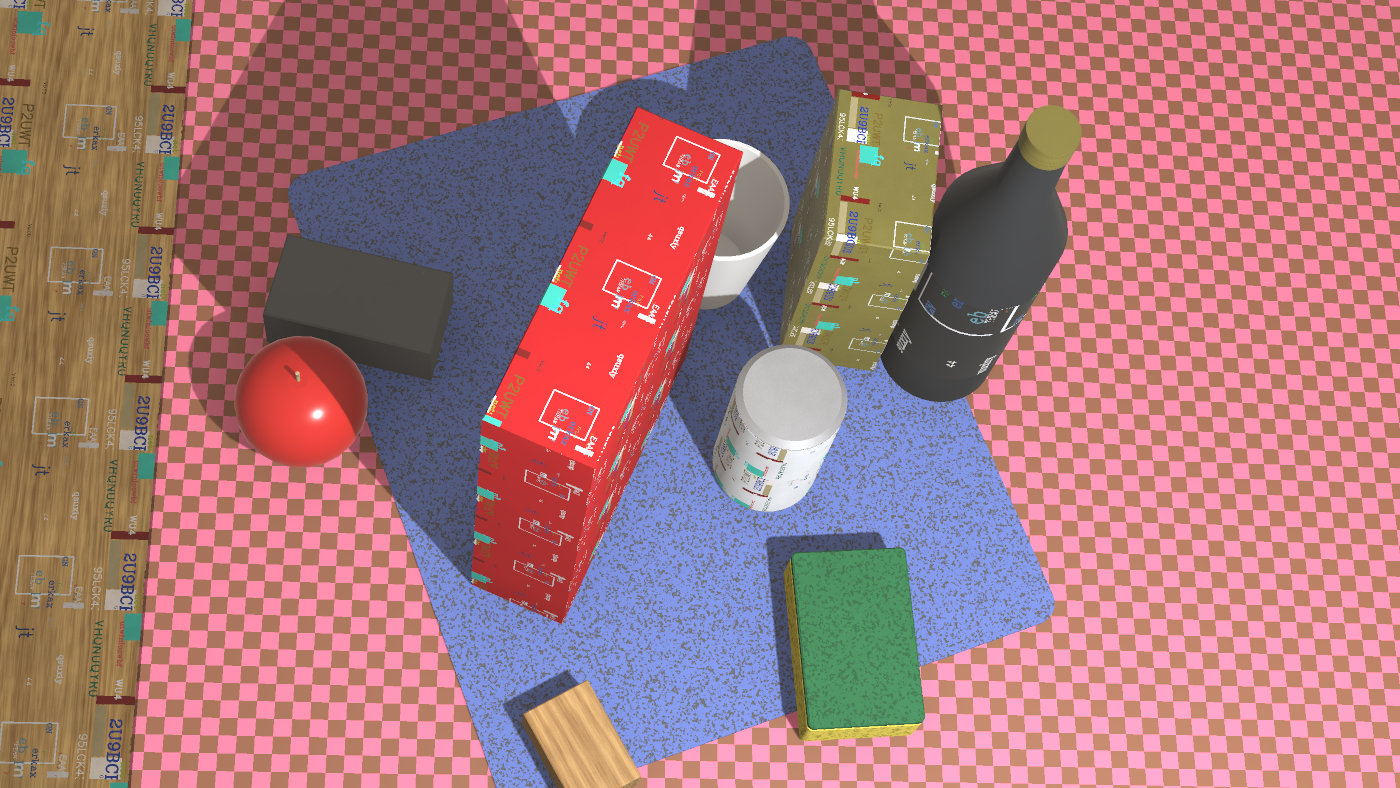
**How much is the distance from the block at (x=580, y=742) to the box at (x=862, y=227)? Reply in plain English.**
The real-world distance between the block at (x=580, y=742) and the box at (x=862, y=227) is approximately 0.34 m.

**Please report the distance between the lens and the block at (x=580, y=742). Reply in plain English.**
From the lens, the block at (x=580, y=742) is about 1.35 m away.

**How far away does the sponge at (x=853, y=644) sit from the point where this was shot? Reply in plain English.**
Relative to the camera, the sponge at (x=853, y=644) sits at a depth of 1.37 m.

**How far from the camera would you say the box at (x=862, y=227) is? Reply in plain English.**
In this image, the depth of the box at (x=862, y=227) is roughly 1.31 m.

